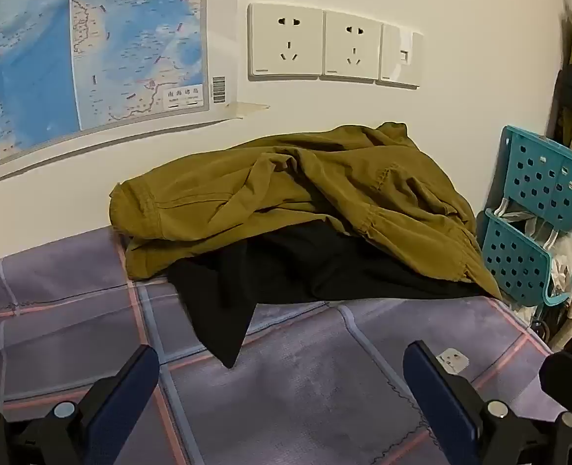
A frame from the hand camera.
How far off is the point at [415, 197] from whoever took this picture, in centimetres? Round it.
approximately 27 cm
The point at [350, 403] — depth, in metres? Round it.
approximately 0.17 m
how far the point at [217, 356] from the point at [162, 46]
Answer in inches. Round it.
approximately 10 in
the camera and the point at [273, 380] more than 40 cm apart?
no
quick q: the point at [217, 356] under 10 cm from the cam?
no
